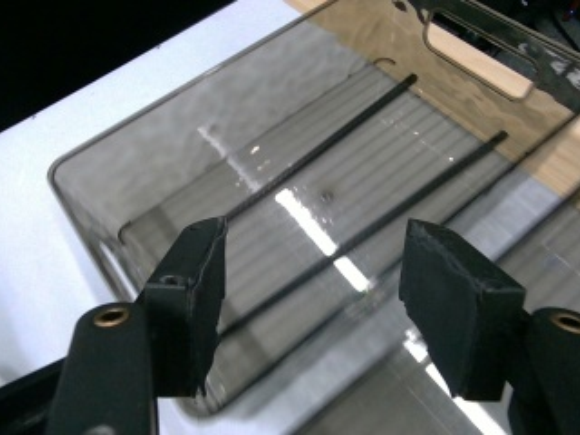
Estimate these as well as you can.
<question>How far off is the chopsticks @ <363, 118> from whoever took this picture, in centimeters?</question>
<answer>29.6 centimeters</answer>
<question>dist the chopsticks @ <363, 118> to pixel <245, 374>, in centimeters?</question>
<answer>19.6 centimeters</answer>
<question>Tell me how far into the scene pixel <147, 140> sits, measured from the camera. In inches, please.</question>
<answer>9.2 inches</answer>
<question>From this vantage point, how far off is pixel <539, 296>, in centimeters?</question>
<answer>22.8 centimeters</answer>
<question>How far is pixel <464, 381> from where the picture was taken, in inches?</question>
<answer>2.9 inches</answer>
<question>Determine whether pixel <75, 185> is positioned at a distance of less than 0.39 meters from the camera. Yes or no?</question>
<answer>yes</answer>
